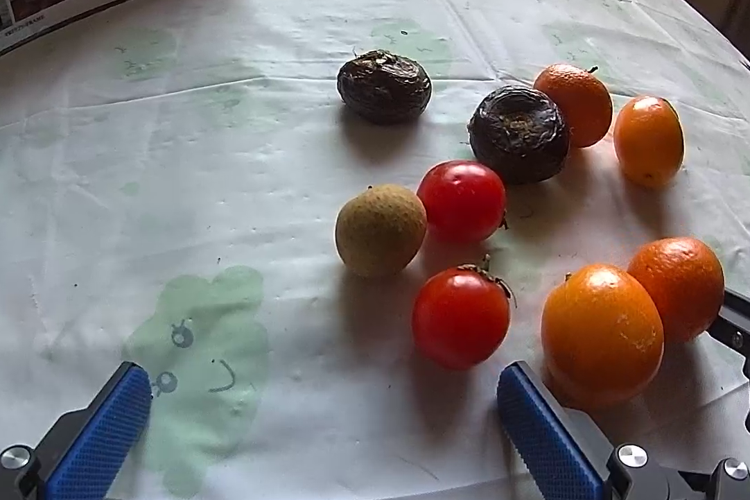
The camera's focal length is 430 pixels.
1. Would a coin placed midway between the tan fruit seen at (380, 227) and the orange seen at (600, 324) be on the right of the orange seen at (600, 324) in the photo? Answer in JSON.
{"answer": "no"}
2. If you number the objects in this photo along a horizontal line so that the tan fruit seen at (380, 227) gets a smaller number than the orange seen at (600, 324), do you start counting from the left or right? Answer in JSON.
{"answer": "left"}
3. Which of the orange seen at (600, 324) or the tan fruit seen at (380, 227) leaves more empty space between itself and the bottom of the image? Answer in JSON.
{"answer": "the tan fruit"}
